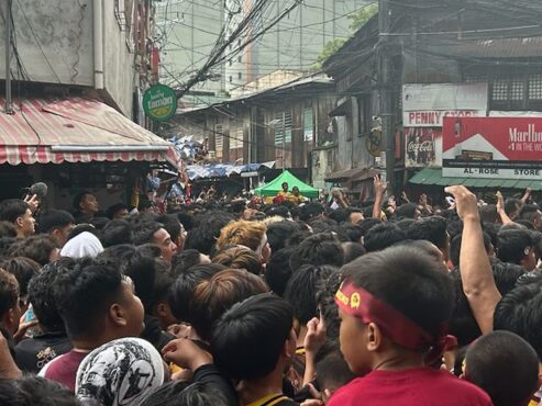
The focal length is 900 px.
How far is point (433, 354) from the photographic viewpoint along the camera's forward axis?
2474 mm

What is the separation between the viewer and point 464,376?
10.2 ft

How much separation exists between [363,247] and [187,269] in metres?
1.84

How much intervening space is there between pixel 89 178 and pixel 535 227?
9.57m

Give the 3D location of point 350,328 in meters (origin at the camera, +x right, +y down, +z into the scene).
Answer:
(0.22, 0.34, 2.45)

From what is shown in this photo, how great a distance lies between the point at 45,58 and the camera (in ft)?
53.7

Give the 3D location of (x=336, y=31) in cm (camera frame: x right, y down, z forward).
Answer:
(374, -962, 5033)

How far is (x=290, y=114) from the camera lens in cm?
4135

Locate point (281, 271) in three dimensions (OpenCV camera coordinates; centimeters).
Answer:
(8, 44, 584)

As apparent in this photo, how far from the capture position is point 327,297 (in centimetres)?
388

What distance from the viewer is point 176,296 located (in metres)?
4.85

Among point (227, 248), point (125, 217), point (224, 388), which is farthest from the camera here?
point (125, 217)

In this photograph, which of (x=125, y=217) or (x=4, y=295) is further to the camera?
(x=125, y=217)

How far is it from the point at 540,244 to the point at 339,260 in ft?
7.35

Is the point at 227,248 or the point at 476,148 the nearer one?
the point at 227,248

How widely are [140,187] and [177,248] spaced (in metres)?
9.24

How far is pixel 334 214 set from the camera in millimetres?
12224

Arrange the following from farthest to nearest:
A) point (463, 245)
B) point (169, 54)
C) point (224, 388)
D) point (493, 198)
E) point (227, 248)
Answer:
1. point (169, 54)
2. point (493, 198)
3. point (227, 248)
4. point (463, 245)
5. point (224, 388)

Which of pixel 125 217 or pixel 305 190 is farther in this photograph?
pixel 305 190

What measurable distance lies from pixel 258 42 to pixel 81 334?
49195 millimetres

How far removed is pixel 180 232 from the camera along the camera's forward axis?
396 inches

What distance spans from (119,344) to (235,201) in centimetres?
1667

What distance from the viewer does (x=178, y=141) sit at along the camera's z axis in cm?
3824
